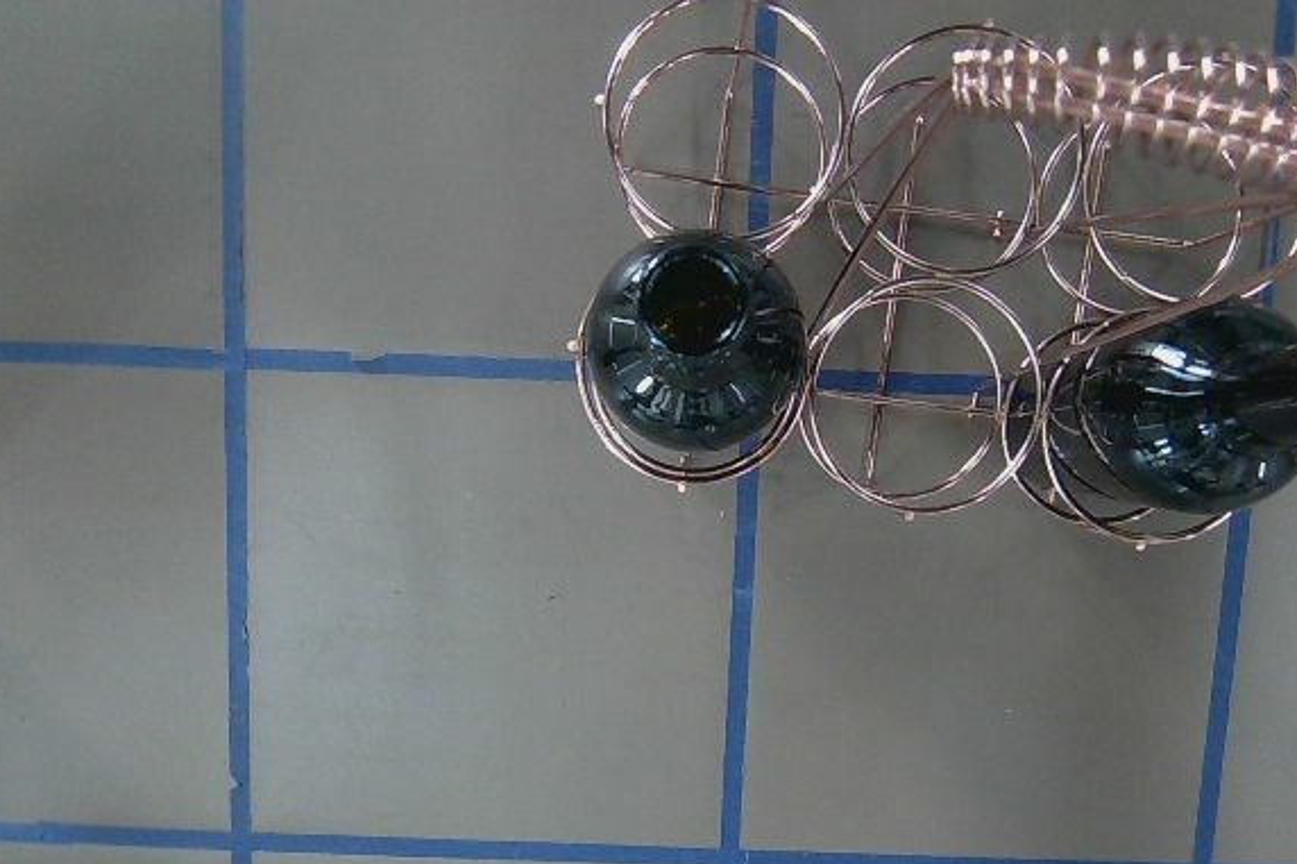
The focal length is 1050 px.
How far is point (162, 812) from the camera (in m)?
0.52
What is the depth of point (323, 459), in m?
0.50
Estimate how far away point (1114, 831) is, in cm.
52.5
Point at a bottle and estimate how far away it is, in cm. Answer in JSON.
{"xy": [692, 327], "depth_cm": 24.2}
